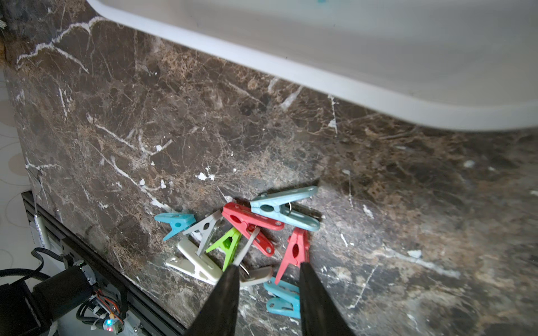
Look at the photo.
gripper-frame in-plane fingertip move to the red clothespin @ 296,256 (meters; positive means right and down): [+0.021, +0.036]
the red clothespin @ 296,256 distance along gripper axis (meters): 0.040
